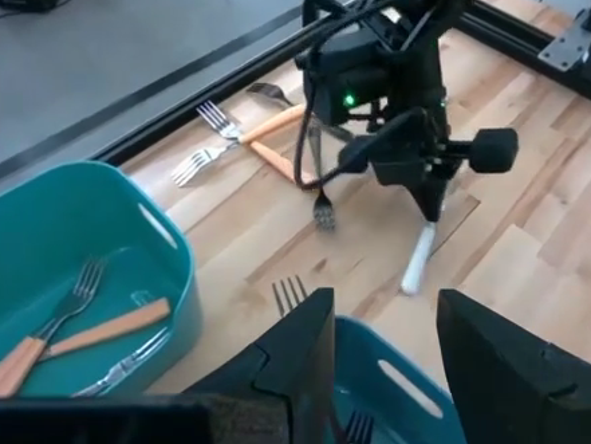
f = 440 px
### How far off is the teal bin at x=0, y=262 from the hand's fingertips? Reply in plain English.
I'd put it at 42.9 cm.

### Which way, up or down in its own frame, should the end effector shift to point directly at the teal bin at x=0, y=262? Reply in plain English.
Shift down.

